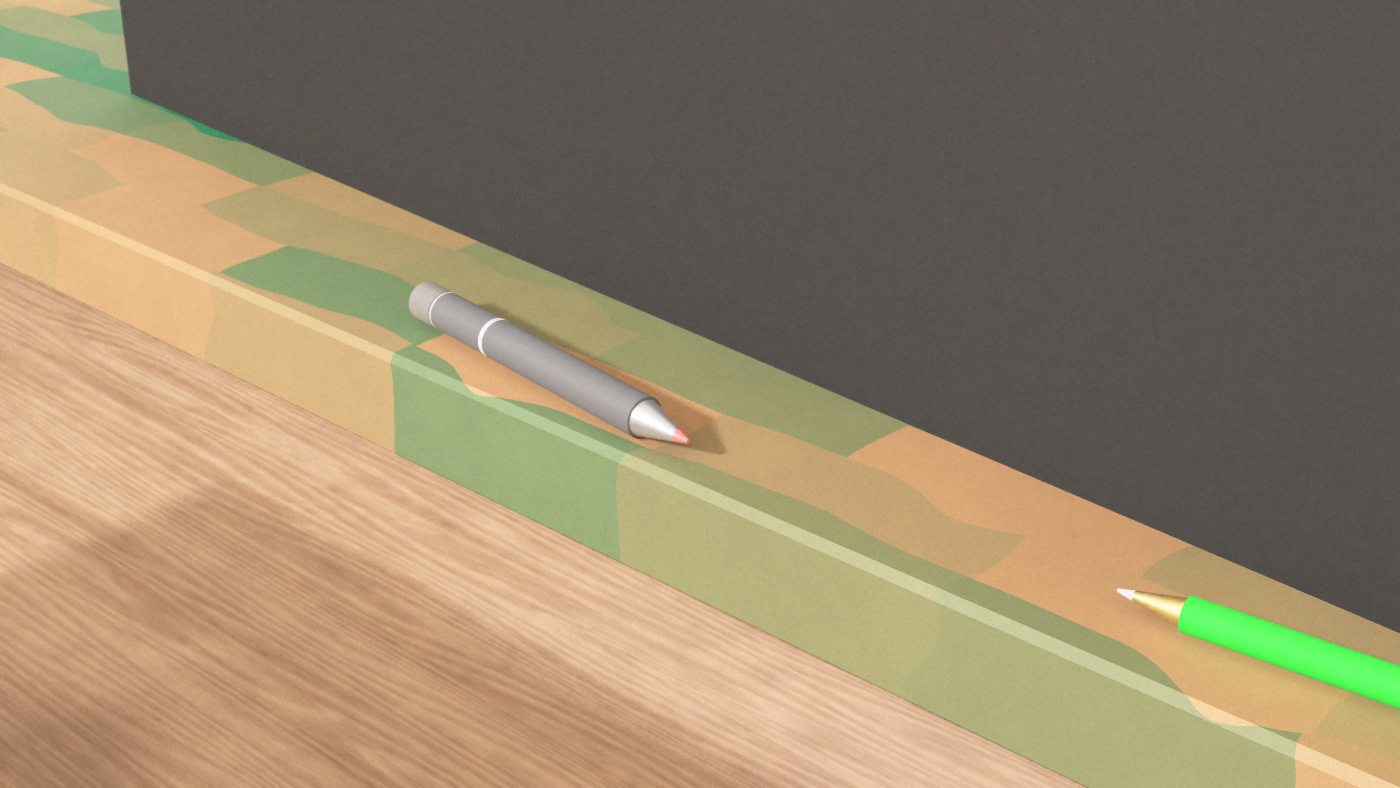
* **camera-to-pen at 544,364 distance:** 44.1 centimeters.
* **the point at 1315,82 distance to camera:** 33.2 centimeters.
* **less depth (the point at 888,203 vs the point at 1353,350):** The point at 1353,350.
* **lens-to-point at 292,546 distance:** 202.8 centimeters.
